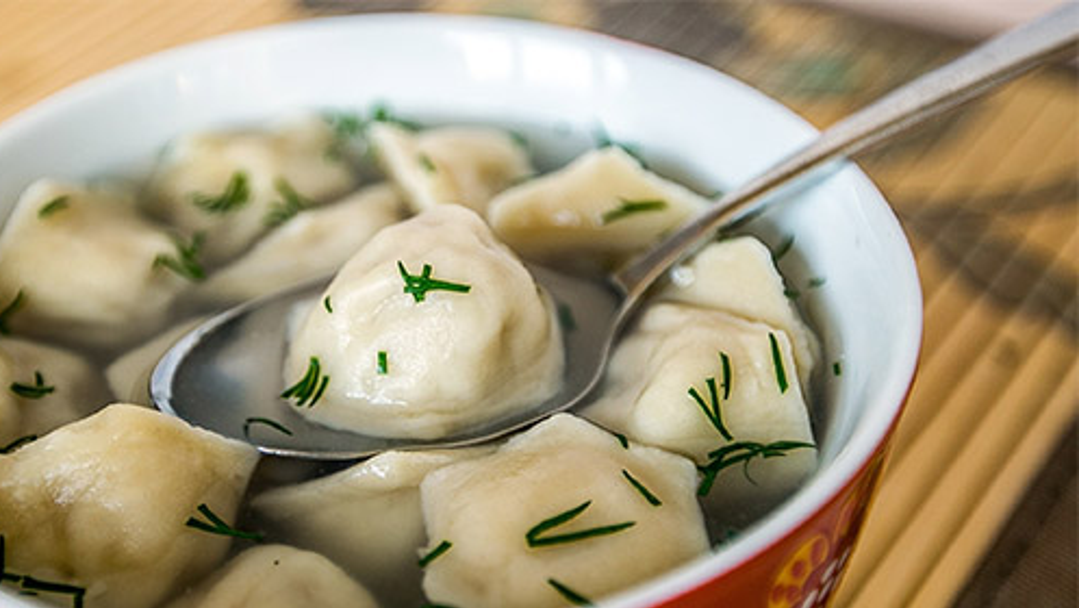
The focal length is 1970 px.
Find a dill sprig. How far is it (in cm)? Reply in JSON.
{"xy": [743, 459], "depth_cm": 27.5}
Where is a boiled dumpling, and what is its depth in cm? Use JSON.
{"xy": [109, 509], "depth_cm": 27.3}
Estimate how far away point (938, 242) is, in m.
0.376
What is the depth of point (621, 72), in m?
0.330
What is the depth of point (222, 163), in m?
0.337
